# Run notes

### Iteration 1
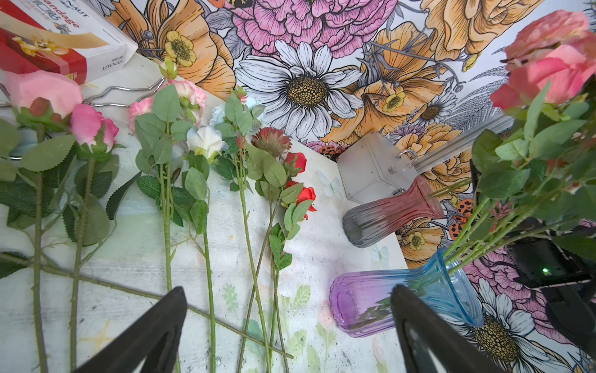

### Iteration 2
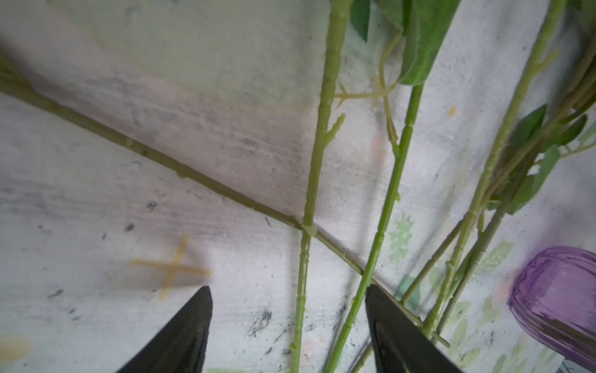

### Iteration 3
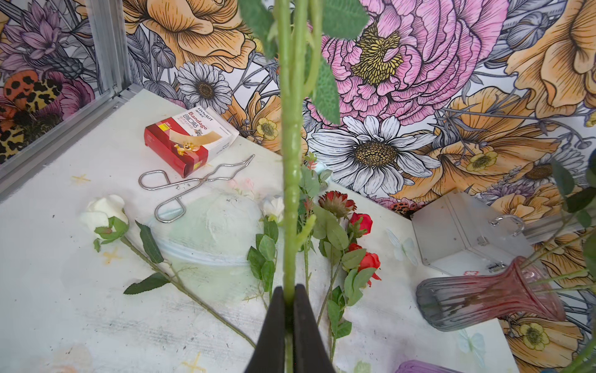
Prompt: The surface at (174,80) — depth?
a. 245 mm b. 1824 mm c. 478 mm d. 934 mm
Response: c

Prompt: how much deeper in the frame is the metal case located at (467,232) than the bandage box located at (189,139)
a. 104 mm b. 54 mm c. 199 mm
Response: a

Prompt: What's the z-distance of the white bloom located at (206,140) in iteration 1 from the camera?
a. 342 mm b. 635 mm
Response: a

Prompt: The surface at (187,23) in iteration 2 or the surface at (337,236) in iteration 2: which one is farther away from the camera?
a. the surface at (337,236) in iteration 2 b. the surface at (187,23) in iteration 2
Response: a

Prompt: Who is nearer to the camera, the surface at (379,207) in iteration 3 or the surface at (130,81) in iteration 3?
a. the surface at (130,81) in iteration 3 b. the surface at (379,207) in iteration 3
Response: a

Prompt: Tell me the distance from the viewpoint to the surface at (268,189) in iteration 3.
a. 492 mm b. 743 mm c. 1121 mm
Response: a

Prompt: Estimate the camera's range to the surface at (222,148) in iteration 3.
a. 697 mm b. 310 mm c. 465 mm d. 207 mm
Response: c

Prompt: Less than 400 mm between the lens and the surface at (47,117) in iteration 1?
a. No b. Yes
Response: b

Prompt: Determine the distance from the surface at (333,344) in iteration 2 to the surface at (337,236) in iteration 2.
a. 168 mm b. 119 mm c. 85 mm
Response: c

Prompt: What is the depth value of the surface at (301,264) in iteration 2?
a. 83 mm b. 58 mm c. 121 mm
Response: c

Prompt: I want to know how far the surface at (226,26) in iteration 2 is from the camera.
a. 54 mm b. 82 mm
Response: b

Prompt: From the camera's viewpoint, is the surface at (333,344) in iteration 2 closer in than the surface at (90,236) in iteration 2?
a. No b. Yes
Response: a

